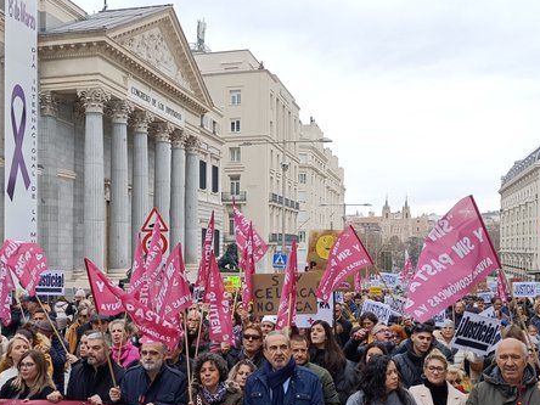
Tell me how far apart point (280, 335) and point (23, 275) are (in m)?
7.47

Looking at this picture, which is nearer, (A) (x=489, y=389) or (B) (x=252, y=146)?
(A) (x=489, y=389)

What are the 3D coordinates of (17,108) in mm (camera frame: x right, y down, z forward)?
(-10767, -4012, 27877)

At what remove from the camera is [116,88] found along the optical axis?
32.5 metres

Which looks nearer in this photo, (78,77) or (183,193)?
(78,77)

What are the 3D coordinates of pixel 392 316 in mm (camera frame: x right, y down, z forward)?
(2359, 2236, 13202)

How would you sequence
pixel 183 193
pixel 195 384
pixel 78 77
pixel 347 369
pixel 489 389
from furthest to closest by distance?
1. pixel 183 193
2. pixel 78 77
3. pixel 347 369
4. pixel 195 384
5. pixel 489 389

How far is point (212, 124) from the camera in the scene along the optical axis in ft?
177

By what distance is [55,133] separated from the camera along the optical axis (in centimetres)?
3198

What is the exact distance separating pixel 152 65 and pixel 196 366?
32.4 m

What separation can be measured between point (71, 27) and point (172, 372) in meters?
29.8

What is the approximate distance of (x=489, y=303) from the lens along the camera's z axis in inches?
757

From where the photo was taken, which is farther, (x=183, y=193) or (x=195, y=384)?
(x=183, y=193)

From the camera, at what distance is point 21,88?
28088mm

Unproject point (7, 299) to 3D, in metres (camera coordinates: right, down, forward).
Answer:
(-4.27, 1.58, 10.44)

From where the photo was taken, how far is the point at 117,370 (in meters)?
5.85

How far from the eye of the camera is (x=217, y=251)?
56.2 meters

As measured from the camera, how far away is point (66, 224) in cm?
3229

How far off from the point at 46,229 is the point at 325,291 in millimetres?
24772

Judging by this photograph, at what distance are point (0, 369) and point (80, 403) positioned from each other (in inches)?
76.6

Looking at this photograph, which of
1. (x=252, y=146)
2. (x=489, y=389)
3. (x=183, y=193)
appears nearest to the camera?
(x=489, y=389)

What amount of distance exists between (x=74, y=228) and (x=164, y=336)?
94.3 feet

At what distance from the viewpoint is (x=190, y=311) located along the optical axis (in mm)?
11060
